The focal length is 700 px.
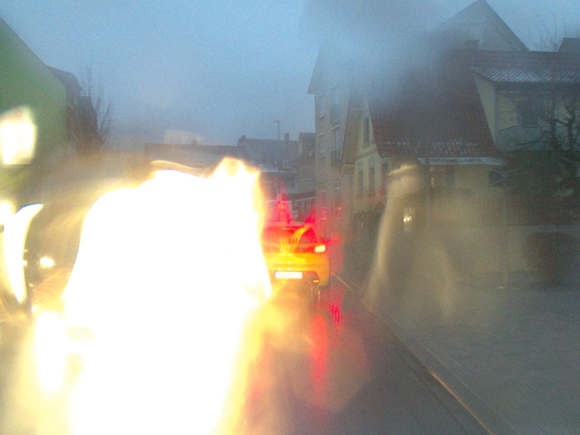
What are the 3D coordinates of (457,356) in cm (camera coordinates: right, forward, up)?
(185, 771, -147)

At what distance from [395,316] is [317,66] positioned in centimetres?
3994

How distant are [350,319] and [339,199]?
35.7 m

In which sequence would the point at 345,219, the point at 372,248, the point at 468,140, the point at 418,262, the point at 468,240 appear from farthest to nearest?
the point at 345,219, the point at 468,140, the point at 372,248, the point at 418,262, the point at 468,240

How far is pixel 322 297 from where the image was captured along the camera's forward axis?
13021 millimetres

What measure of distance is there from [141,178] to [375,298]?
52458mm

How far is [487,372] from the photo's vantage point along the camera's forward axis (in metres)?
6.86

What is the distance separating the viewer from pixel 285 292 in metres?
13.0

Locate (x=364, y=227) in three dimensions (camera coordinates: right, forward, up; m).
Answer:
(2.99, 27.87, -0.38)

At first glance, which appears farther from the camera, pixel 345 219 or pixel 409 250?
pixel 345 219

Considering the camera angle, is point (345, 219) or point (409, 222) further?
point (345, 219)

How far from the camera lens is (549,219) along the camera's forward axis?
730 inches

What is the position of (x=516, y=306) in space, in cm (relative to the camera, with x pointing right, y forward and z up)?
(359, 1102, -135)

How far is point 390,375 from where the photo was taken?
691cm

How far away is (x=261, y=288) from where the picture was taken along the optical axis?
12997mm

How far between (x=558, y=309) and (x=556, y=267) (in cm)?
347

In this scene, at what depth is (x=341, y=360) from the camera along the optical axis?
25.2 ft

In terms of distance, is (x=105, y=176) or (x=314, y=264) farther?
(x=105, y=176)

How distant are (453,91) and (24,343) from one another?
22231 millimetres

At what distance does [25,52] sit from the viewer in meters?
37.9

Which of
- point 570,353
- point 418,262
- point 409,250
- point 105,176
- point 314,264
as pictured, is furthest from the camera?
point 105,176

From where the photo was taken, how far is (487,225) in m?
18.3

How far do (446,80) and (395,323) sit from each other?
24543mm
